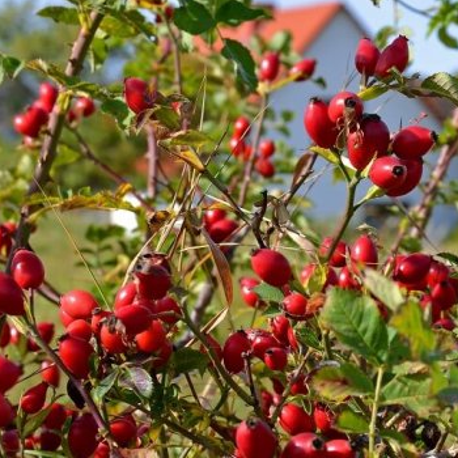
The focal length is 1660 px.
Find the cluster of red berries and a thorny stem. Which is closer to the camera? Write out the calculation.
Cluster of red berries: at (370, 127), depth ≈ 55.8 cm
Thorny stem: at (52, 132), depth ≈ 72.6 cm
Depths: 55.8 < 72.6
Answer: cluster of red berries
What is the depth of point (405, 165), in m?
0.56
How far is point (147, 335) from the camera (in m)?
0.56
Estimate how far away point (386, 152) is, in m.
0.57
